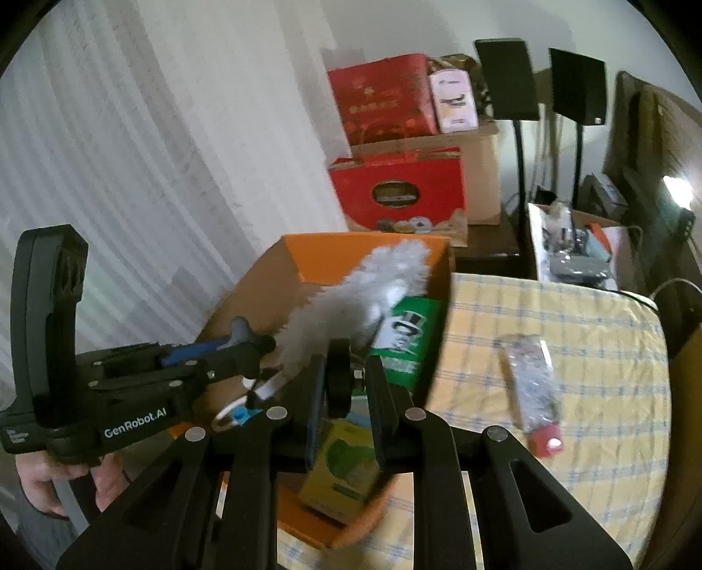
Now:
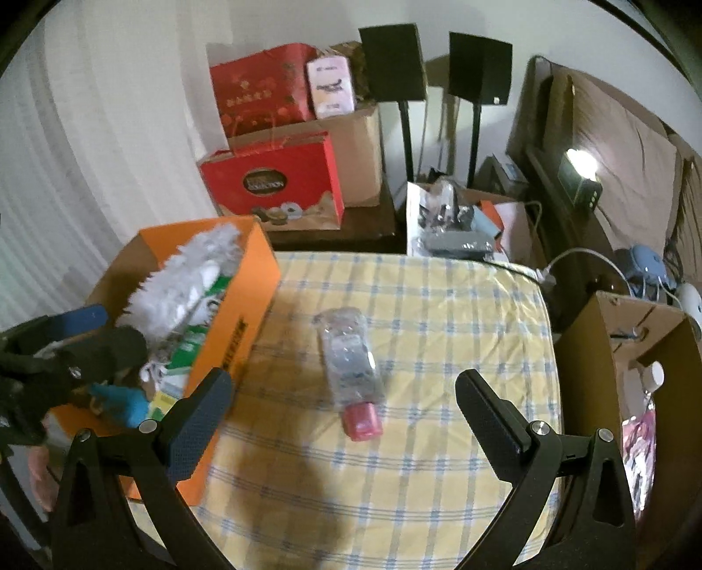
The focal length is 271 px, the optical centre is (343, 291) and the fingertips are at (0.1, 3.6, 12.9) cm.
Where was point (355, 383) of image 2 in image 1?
[541, 406]
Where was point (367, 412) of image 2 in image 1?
[557, 432]
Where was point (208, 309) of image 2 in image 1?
[395, 331]
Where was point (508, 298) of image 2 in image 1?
[639, 327]
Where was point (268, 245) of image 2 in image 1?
[452, 266]
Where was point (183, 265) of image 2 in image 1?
[372, 282]
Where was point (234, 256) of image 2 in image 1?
[423, 277]
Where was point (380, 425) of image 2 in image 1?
[562, 443]
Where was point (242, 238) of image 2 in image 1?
[431, 257]
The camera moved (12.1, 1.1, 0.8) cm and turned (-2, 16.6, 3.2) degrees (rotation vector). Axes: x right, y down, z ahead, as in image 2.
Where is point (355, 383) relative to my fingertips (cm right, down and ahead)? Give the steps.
Same point in image 1: (541, 406)
Lens distortion: too large to triangulate
Estimated depth ≈ 21.9 cm
Right of the camera ≈ 1.0 cm
Down from the camera ≈ 7.8 cm
Offset = (right, down, depth) - fingertips = (1.0, 7.8, 21.9) - (0.1, 3.6, 12.9) = (0.9, 4.2, 9.0) cm
Between the fingers? no
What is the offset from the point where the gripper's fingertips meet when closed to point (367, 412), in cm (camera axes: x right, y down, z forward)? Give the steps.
Same point in image 1: (557, 432)
Lens distortion: too large to triangulate
Estimated depth ≈ 20.2 cm
Right of the camera ≈ 1.9 cm
Down from the camera ≈ 9.8 cm
Offset = (right, down, depth) - fingertips = (1.9, 9.8, 20.2) - (0.1, 3.6, 12.9) = (1.8, 6.2, 7.3) cm
Between the fingers? no
